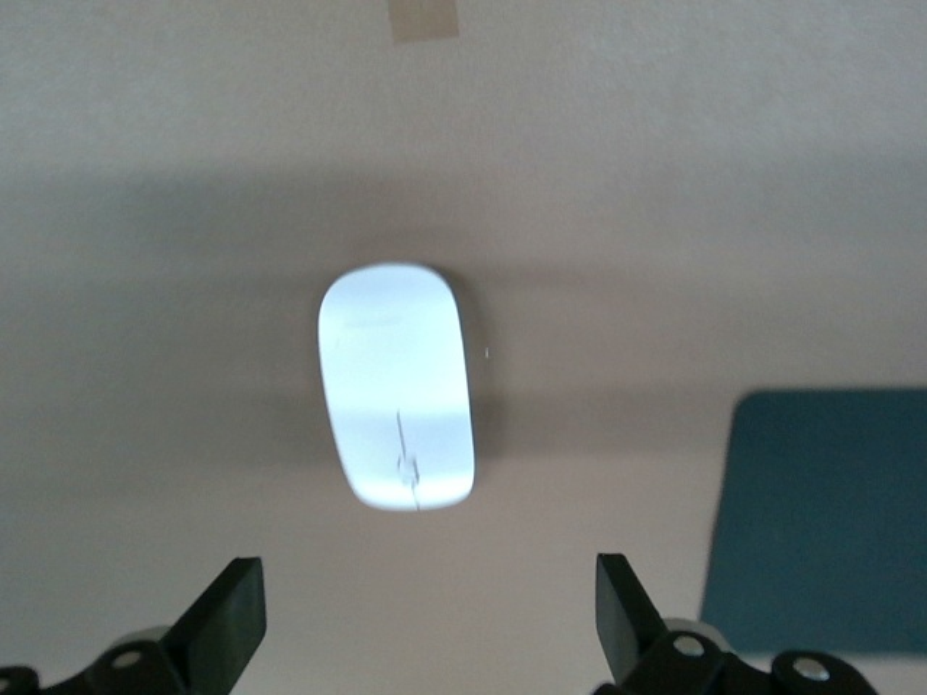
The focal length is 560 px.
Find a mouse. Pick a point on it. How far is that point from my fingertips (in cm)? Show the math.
Where the fingertips would meet: at (432, 565), depth: about 16.4 cm
Mouse: at (391, 336), depth: about 22.5 cm
Forward = object depth - fingertip depth = 22.5 - 16.4 = 6.1 cm
Right of the fingertips: about -2.0 cm
Down from the fingertips: about -6.9 cm
Total distance = sqrt(forward^2 + right^2 + down^2) = sqrt(6.1^2 + (-2.0)^2 + (-6.9)^2) = 9.4 cm
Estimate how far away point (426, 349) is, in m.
0.226
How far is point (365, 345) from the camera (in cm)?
22.6
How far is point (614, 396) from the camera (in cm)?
25.0
